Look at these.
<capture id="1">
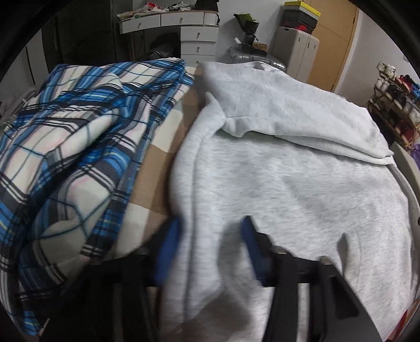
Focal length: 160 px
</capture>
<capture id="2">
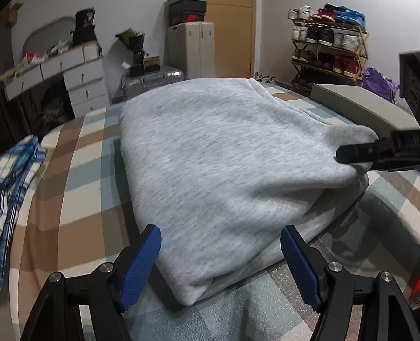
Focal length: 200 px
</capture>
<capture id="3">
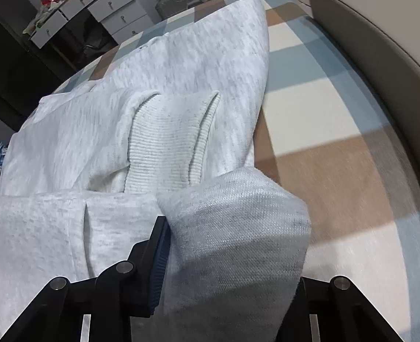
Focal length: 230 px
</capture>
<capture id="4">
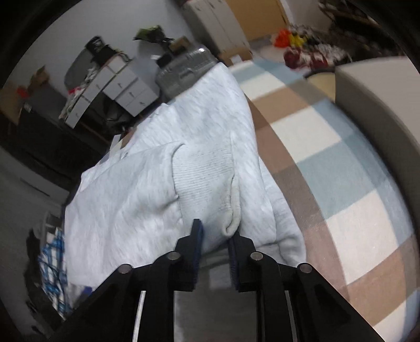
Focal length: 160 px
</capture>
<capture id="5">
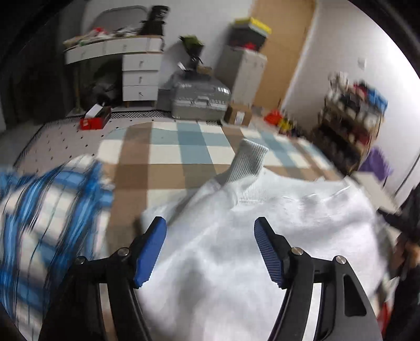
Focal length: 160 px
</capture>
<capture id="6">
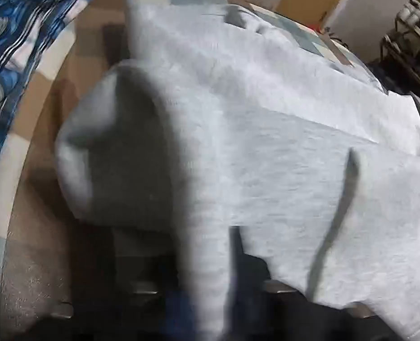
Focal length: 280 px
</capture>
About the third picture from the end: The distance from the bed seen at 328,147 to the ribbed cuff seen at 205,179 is 132 mm.
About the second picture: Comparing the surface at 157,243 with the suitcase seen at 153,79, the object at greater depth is the suitcase seen at 153,79.
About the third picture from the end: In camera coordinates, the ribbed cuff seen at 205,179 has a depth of 128 mm.
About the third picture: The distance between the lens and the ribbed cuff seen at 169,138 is 159 mm.
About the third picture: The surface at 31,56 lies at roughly 1241 mm from the camera.
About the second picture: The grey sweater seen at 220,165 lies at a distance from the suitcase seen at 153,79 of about 1356 mm.
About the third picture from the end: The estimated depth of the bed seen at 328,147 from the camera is 137 mm.
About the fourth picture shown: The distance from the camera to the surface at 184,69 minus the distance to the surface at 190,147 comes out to 781 mm.
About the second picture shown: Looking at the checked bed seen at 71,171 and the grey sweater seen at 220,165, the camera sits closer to the grey sweater.
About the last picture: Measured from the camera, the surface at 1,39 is 115 mm away.
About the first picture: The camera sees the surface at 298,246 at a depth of 116 mm.
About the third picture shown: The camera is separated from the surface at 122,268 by 75 mm.
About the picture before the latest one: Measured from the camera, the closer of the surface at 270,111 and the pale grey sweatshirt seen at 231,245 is the pale grey sweatshirt seen at 231,245.
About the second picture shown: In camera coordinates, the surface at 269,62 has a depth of 2026 mm.
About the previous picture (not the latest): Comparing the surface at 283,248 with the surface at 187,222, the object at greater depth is the surface at 187,222.
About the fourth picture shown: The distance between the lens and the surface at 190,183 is 131 mm.
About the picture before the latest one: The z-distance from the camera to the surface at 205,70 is 1343 mm.
